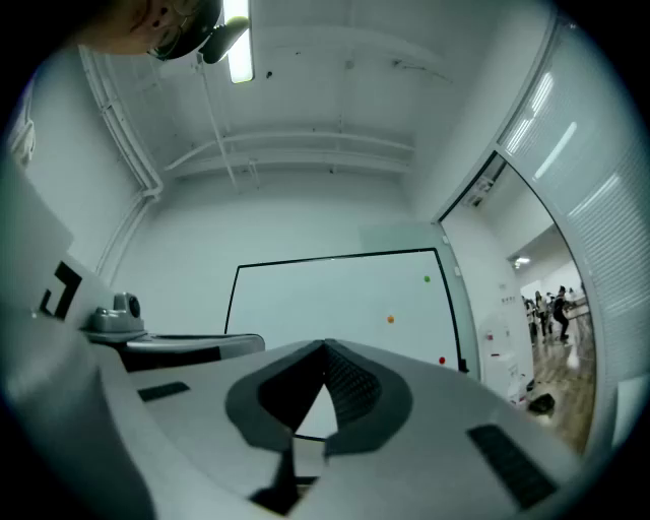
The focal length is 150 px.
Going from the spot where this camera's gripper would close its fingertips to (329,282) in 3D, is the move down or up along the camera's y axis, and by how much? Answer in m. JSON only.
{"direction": "down", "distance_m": 0.063}

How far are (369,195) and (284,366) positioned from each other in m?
2.245

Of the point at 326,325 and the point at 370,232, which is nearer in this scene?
the point at 326,325

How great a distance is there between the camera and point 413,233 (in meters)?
1.445

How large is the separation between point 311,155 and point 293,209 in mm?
744

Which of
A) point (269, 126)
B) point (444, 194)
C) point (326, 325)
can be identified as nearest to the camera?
point (326, 325)

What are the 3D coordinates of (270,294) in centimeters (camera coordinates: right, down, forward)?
(-30.0, 18.5, 79.1)

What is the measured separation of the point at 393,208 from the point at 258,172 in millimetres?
2082

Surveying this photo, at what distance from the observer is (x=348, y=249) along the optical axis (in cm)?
154.5

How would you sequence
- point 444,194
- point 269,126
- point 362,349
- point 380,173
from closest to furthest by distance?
point 362,349 → point 444,194 → point 269,126 → point 380,173

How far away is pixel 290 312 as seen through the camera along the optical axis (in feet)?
2.380

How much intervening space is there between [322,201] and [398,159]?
4.401ft

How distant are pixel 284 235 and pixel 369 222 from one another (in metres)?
0.980

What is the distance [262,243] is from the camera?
5.034 feet

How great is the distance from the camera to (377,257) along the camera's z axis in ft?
2.544

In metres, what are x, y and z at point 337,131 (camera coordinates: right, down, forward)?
(0.154, -1.704, 1.682)

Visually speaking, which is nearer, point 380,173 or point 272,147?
point 272,147

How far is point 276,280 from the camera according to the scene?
821 mm

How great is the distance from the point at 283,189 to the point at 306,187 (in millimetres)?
304

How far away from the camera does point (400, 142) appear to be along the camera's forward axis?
1.750m

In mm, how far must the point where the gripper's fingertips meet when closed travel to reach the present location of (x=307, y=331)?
635

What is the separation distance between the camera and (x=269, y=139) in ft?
5.581

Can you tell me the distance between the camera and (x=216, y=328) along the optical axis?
109.7cm

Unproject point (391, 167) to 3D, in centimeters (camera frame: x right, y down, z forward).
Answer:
(93.6, -132.9, 190.2)

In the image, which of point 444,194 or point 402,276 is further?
point 444,194

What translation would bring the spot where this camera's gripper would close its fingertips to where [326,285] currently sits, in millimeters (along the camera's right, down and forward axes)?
(9, 77, 650)

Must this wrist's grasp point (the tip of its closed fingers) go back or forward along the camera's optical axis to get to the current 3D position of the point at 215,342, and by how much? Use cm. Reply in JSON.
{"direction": "back", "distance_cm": 1.9}
